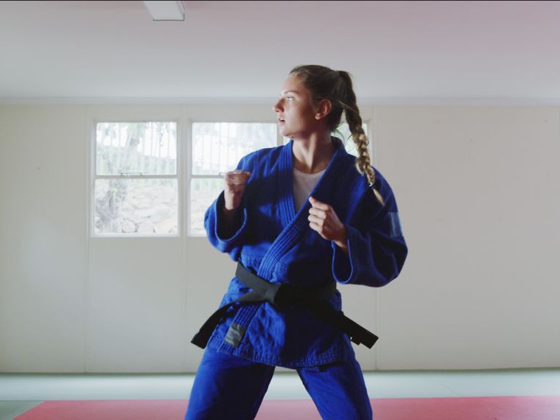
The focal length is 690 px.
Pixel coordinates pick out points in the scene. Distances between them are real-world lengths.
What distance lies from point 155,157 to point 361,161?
4099 mm

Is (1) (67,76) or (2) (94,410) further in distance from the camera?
(1) (67,76)

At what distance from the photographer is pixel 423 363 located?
5.44 meters

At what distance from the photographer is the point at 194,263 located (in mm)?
5525

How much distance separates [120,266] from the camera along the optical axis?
5555 mm

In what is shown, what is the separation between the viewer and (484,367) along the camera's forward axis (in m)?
5.46

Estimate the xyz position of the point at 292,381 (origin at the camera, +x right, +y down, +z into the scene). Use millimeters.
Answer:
(88, 1230, 4989)

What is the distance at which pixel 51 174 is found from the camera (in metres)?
5.63

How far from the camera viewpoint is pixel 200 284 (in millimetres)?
5502

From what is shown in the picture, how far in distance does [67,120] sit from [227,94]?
4.27 ft

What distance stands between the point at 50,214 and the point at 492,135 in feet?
11.8

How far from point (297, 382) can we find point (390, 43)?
2417mm

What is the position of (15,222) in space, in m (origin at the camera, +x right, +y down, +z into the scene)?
(-2.08, 0.10, 5.64)

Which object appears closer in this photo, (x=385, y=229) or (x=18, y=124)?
(x=385, y=229)

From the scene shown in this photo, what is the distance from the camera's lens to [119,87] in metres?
5.23

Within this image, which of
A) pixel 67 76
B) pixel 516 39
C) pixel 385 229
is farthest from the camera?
pixel 67 76

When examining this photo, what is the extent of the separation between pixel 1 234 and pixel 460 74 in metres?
3.74

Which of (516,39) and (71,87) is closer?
(516,39)

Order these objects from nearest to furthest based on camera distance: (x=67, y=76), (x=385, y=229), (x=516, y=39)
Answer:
(x=385, y=229) < (x=516, y=39) < (x=67, y=76)

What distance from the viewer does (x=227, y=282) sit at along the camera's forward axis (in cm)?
553

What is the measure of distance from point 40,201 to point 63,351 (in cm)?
119

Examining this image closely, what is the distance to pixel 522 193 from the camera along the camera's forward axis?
5.56 metres

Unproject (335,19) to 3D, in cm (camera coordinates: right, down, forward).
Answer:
(29, -101, 367)
